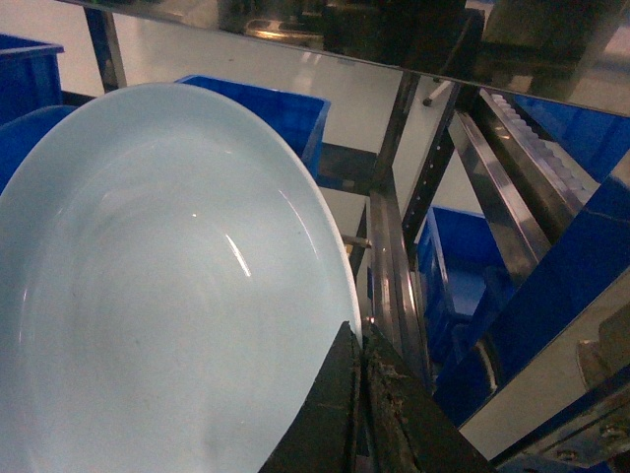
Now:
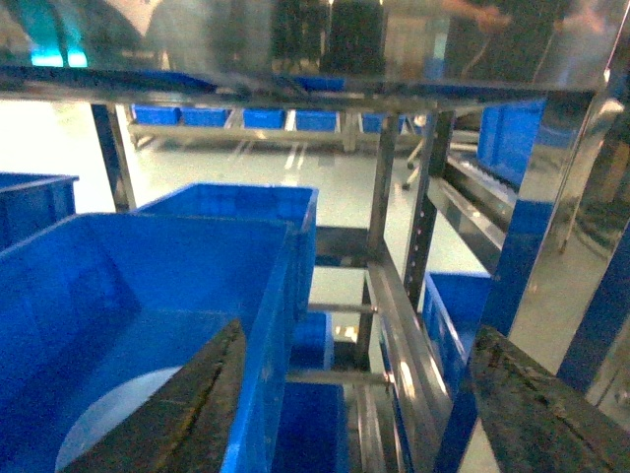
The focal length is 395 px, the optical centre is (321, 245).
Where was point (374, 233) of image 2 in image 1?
[383, 160]
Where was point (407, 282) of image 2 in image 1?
[408, 215]
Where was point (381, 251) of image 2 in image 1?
[386, 182]
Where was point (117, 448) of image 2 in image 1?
on the gripper
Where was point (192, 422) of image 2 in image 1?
on the gripper
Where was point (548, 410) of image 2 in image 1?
on the gripper
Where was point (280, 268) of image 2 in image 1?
hidden
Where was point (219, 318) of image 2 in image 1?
hidden
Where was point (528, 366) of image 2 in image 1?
on the gripper
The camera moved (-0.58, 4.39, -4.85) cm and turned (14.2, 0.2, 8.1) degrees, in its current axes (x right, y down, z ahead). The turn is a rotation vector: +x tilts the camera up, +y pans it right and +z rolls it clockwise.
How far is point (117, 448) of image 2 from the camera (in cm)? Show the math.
In image 1: it moves with the camera, so can't triangulate
Estimated depth ≈ 6.1 cm
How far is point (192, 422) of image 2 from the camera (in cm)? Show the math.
In image 1: it moves with the camera, so can't triangulate
Estimated depth ≈ 6.8 cm
